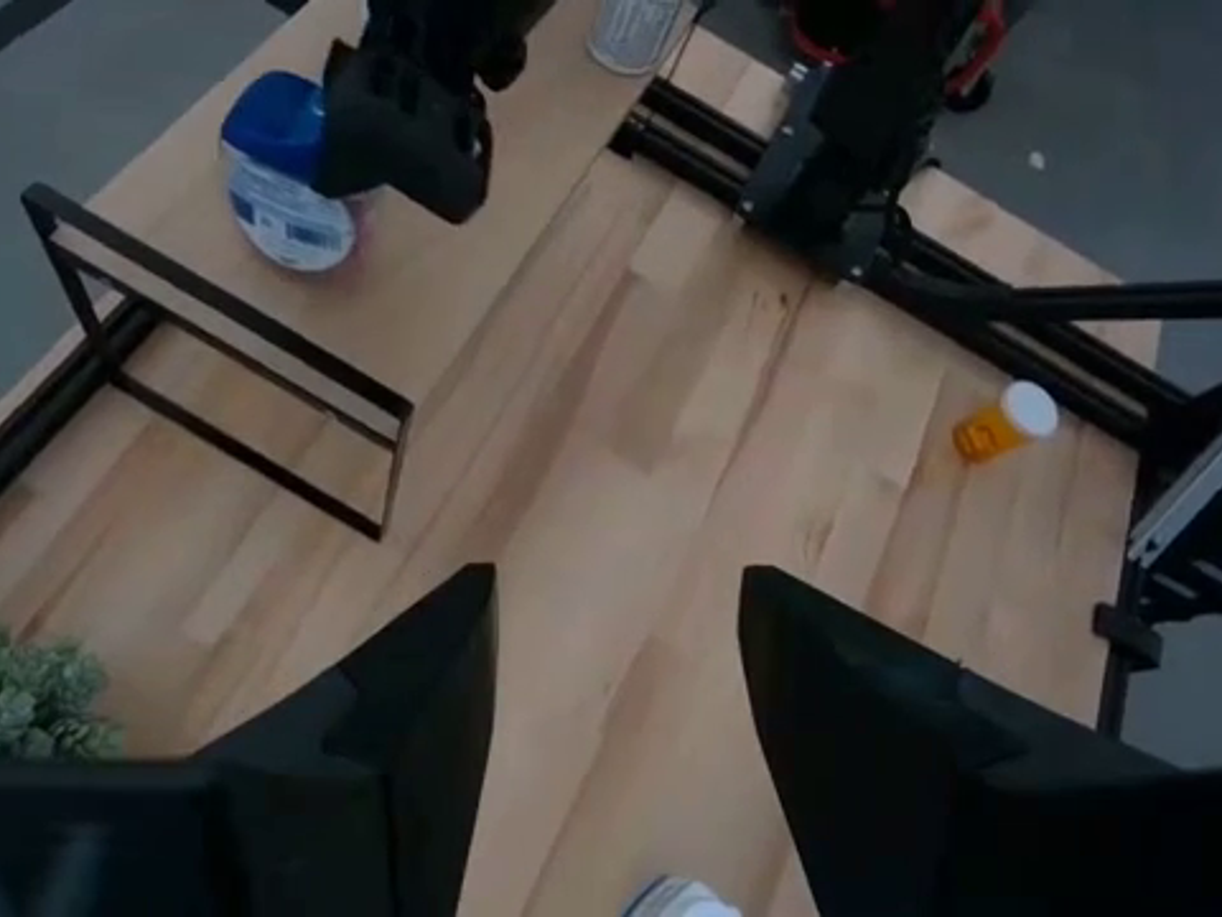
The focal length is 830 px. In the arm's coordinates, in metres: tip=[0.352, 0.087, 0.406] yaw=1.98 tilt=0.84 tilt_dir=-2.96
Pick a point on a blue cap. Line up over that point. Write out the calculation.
Blue cap: at (276, 118)
Spot straight below the gripper: (404, 816)
Offset right in the image ≈ -0.091 m
Offset up in the image ≈ 0.254 m
Image right, in the arm's axes = (cos(yaw), sin(yaw)) = (cos(1.98), sin(1.98)) = (-0.398, 0.917)
Image up, in the arm's axes = (-sin(yaw), cos(yaw)) = (-0.917, -0.398)
Move = offset right × image right + offset up × image up = -0.091 × (-0.398, 0.917) + 0.254 × (-0.917, -0.398) = (-0.197, -0.185) m
New position = tip + move = (0.352, 0.087) + (-0.197, -0.185) = (0.155, -0.098) m
Distance to move = √((-0.197)² + (-0.185)²) = 0.270 m
Lined up already (within 0.02 m)? 0.270 ≥ 0.02, so no
